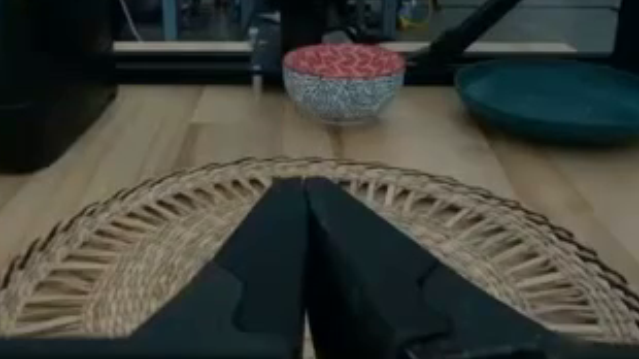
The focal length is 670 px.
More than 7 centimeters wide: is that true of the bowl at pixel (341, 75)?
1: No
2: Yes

2

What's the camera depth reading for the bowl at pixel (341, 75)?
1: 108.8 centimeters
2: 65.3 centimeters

2

